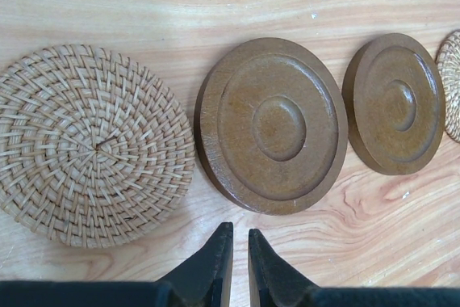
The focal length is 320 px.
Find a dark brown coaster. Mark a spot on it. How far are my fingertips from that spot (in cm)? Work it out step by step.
Where the fingertips would meet: at (239, 232), depth ~ 14.9 cm
Dark brown coaster: at (270, 119), depth ~ 19.8 cm
Forward = object depth - fingertip depth = 19.8 - 14.9 = 4.9 cm
Right of the fingertips ~ 2.0 cm
Down from the fingertips ~ -6.5 cm
Straight-line distance = sqrt(forward**2 + right**2 + down**2) = sqrt(4.9**2 + 2.0**2 + (-6.5)**2) = 8.4 cm
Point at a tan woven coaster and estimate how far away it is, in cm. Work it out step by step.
Location: (85, 145)
Edge pixels: (85, 46), (85, 246)
Size in pixels = 246 - 46 = 200 px
Actual size ~ 9.8 cm
Depth = focal length * actual size / size in pixels = 320 * 9.8 / 200 = 15.7 cm
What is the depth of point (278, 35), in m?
0.204
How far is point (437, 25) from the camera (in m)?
0.277
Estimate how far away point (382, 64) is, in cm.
23.6
